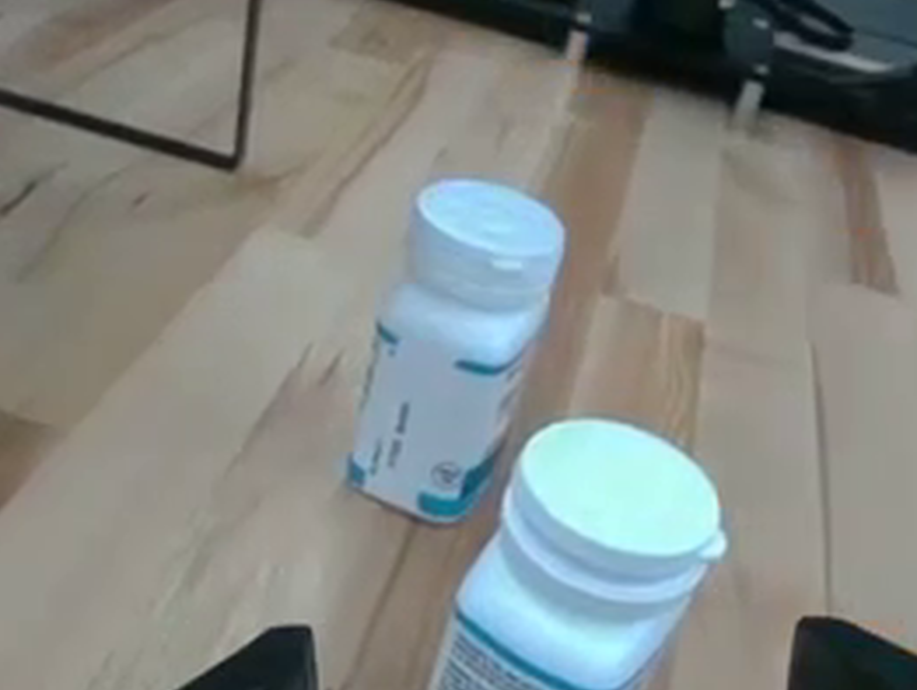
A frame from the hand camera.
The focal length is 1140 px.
Picture a shutter sliding down over the image from the top. Which gets covered first: the white bottle near [603, 548] or the white cap near [488, 232]?
Answer:
the white cap
If a gradient fades the image to black at its top edge, which of the white bottle near [603, 548] or the white cap near [488, 232] would be dimmed more?
Answer:
the white cap
